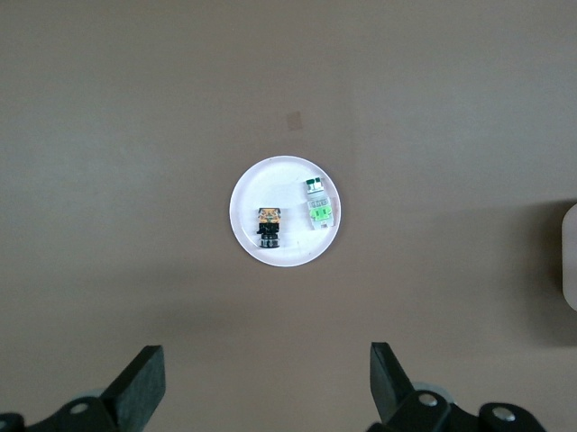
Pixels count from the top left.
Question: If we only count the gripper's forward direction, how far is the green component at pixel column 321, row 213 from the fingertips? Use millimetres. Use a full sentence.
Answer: The axial distance from the jaws to the green component at pixel column 321, row 213 is 406 millimetres.

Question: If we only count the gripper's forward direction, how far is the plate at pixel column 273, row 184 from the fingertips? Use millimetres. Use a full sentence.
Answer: The axial distance from the jaws to the plate at pixel column 273, row 184 is 437 millimetres.

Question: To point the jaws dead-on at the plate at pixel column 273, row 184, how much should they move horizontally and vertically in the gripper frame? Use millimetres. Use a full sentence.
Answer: The gripper should go 20 millimetres to the left and 85 millimetres up.

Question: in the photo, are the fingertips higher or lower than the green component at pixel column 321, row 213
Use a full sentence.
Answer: In the photo, the fingertips appear lower than the green component at pixel column 321, row 213.

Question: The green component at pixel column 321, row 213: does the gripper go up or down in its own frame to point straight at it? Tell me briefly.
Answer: The gripper should go up.

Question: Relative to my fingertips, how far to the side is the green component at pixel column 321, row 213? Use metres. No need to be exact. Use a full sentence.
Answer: Centering the tool tip on the green component at pixel column 321, row 213 calls for a sideways translation of 0.06 metres to the right.

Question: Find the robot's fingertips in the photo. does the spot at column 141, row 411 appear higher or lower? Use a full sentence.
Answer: In the photo, the spot at column 141, row 411 appears lower than the robot's fingertips.

